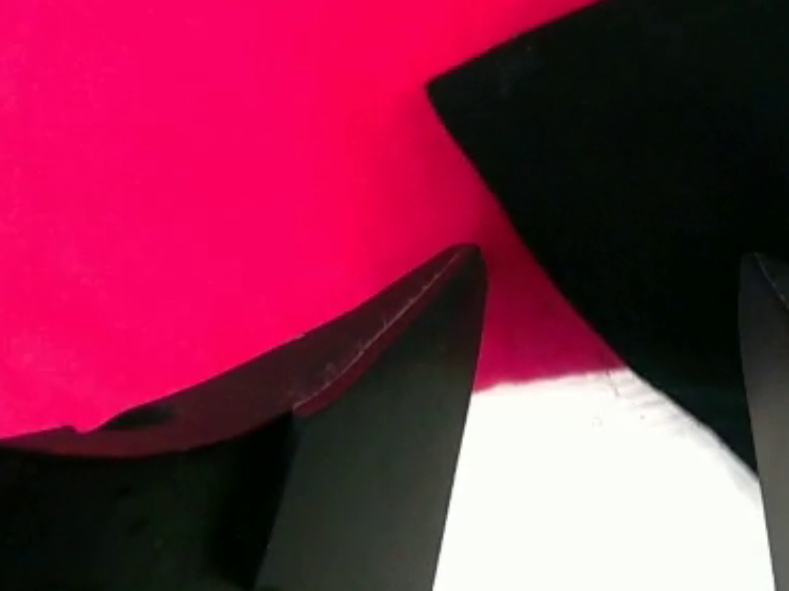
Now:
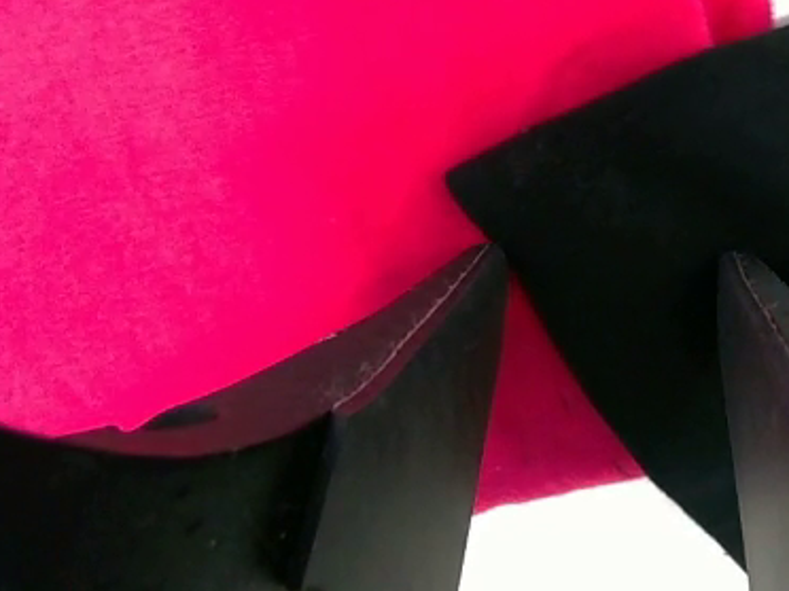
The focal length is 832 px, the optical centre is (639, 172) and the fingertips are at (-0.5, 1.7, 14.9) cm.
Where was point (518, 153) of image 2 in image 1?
[504, 59]
